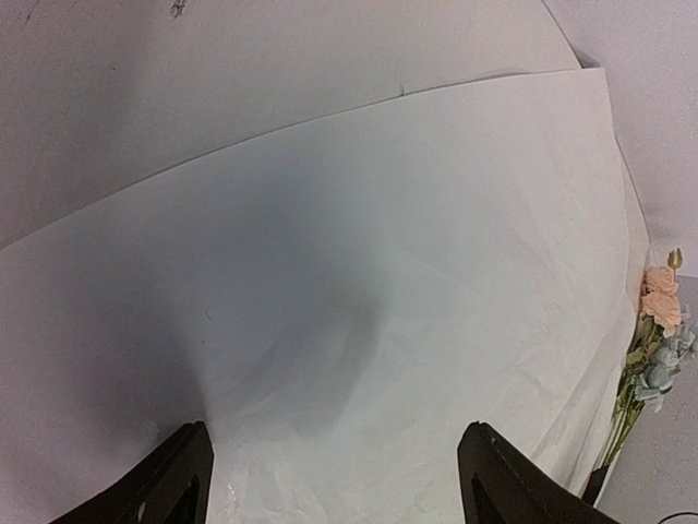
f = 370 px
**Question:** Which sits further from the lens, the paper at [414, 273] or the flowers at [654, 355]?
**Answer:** The flowers

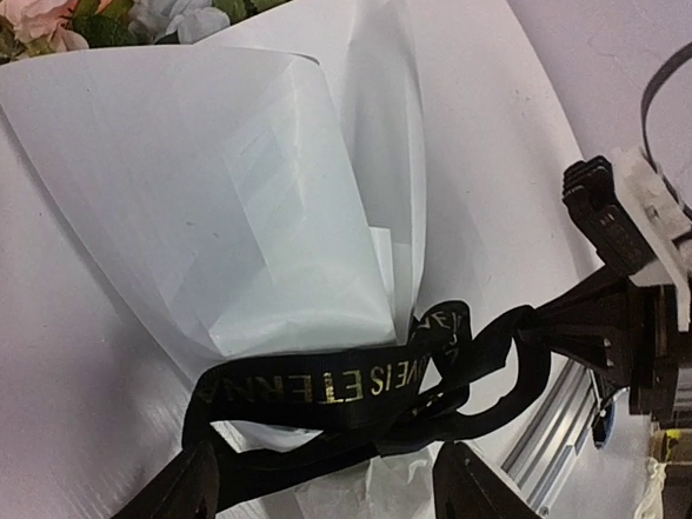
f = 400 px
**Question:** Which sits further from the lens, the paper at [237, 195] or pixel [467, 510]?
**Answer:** The paper at [237, 195]

